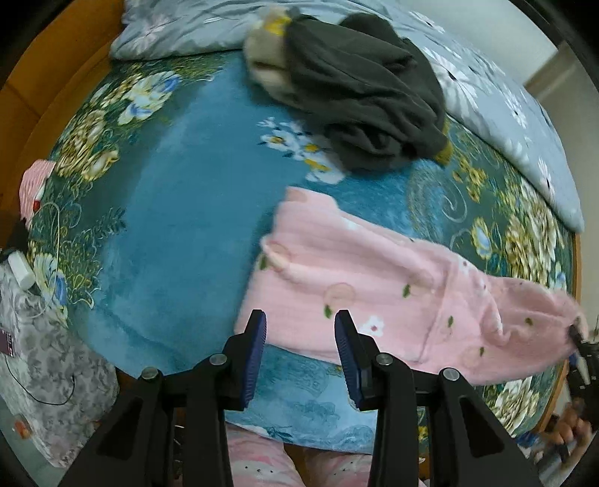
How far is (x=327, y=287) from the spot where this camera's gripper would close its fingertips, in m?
0.158

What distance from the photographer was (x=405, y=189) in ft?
1.212

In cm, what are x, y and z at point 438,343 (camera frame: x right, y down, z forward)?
(22.6, 14.6, 28.7)

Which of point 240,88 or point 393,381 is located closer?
point 393,381

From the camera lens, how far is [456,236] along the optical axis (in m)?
0.356

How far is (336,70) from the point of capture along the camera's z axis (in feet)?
0.942

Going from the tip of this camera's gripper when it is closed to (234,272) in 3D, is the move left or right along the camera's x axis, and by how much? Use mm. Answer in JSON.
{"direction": "left", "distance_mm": 90}

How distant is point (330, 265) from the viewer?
27.9cm

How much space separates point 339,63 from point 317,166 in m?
0.197

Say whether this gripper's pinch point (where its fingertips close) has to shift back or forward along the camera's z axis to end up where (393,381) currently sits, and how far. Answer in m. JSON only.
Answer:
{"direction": "back", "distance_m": 0.067}

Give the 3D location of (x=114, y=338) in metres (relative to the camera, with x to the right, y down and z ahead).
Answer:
(-0.328, 0.158, 0.293)

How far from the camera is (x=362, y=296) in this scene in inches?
11.53

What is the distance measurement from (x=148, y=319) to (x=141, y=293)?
0.046 meters

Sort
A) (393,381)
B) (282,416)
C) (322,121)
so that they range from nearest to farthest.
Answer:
(393,381), (282,416), (322,121)

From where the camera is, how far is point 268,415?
0.275 m

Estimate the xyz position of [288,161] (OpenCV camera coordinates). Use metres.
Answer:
(-0.013, -0.154, 0.370)

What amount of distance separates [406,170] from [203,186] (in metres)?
0.370

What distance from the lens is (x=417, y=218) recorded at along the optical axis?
14.18 inches

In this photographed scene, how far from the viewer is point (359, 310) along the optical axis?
29.5 cm

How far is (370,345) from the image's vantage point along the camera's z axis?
8.7cm

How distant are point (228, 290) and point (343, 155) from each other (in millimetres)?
283

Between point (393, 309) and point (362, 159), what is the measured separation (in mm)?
237

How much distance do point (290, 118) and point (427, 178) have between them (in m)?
0.291

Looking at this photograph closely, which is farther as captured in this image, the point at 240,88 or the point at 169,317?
the point at 240,88

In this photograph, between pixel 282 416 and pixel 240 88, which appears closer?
pixel 282 416

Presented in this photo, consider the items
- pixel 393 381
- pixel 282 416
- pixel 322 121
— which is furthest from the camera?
pixel 322 121

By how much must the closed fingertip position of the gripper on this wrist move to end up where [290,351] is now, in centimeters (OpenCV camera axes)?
(-0.7, 10.3, 16.2)
